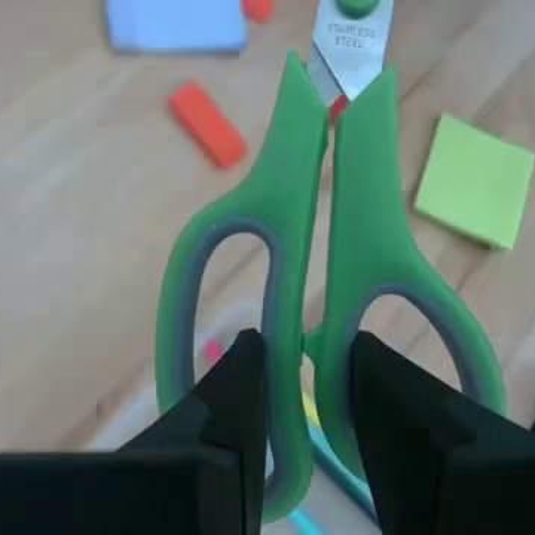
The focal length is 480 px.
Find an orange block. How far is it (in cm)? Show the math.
Pixel: (198, 113)
Edges: (179, 90), (237, 161)
Size in the image = √((237 − 179)² + (161 − 90)²) = 92 px
Physical size ≈ 5.1 cm
Depth = focal length × physical size ÷ size in the image = 480 × 5.1 ÷ 92 = 26.6 cm
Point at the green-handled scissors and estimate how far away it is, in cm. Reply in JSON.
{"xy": [379, 266], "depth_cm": 9.1}
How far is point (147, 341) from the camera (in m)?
0.253
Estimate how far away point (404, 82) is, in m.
0.331
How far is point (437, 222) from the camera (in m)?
0.321
